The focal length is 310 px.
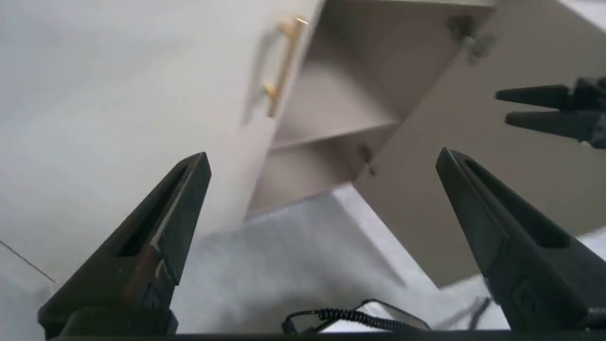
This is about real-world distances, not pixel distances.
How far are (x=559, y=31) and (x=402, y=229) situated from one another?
56.7 cm

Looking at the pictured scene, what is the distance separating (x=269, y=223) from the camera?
2.917ft

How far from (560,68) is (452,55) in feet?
0.594

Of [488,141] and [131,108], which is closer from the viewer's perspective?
[131,108]

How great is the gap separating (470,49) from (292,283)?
670 millimetres

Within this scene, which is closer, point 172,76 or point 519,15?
point 172,76

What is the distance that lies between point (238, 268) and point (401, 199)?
47.3 centimetres

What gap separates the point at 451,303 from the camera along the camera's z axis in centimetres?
91.1

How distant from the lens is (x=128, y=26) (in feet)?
0.859

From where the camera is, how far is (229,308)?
2.411ft

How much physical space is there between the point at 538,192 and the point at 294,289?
580mm

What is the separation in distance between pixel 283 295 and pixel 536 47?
732 mm

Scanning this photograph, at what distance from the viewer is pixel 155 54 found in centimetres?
29.3

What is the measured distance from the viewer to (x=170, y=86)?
0.330 m

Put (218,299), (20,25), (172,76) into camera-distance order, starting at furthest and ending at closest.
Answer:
(218,299)
(172,76)
(20,25)

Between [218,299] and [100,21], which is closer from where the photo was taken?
[100,21]

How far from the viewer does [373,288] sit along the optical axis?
2.853 feet

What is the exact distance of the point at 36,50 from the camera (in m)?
0.244

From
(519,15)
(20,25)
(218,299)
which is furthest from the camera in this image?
(218,299)

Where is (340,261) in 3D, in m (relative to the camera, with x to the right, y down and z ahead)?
(0.109, 0.254, 0.897)

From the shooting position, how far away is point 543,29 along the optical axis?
0.484 metres

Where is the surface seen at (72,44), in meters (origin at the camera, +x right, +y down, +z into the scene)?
(-0.190, -0.107, 0.253)

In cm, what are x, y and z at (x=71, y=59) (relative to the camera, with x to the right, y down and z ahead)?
(-19.8, -9.8, 26.1)
